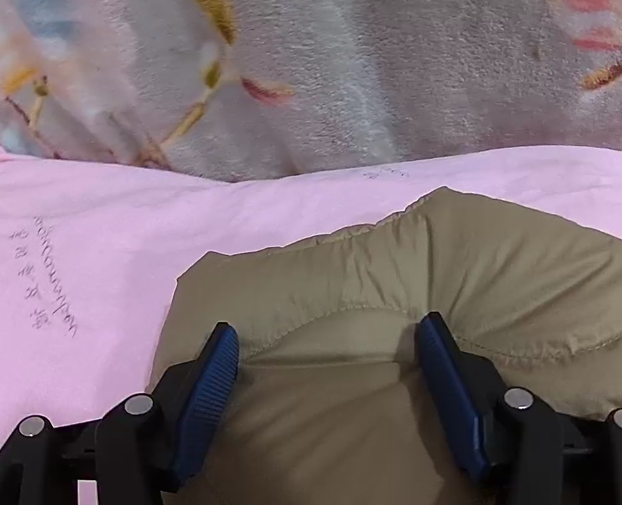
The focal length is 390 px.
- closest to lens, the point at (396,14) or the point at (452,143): the point at (396,14)
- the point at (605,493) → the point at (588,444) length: 0.6 inches
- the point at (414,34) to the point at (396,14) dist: 0.7 inches
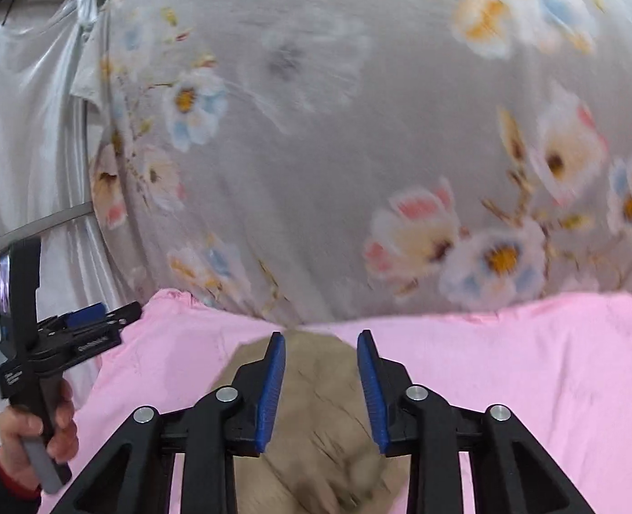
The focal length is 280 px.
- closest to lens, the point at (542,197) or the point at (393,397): the point at (393,397)
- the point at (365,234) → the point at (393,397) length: 16.3 inches
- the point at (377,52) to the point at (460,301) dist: 18.2 inches
